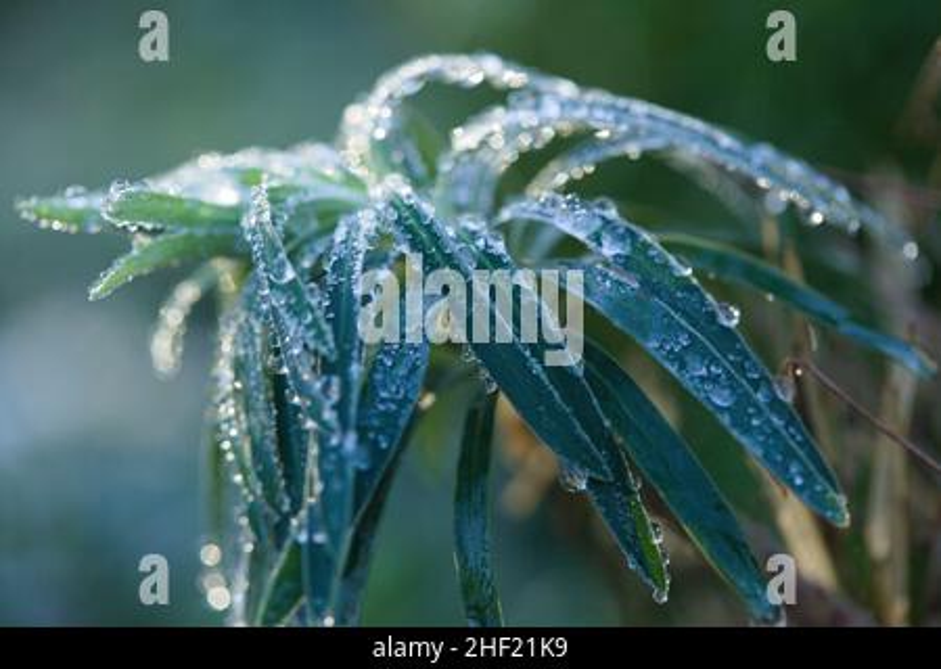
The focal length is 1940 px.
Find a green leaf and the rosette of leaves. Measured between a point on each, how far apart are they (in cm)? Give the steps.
Green leaf: pixel (691, 343), depth ≈ 28.6 cm
Rosette of leaves: pixel (465, 224), depth ≈ 30.1 cm
Offset across the image ≈ 3.8 cm
Depth offset = 30.1 − 28.6 = 1.5 cm
Distance = √(offset across the image² + depth offset²) = √(3.8² + 1.5²) = 4.1 cm
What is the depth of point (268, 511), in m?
0.29
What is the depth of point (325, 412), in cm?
26.5
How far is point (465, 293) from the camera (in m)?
0.28
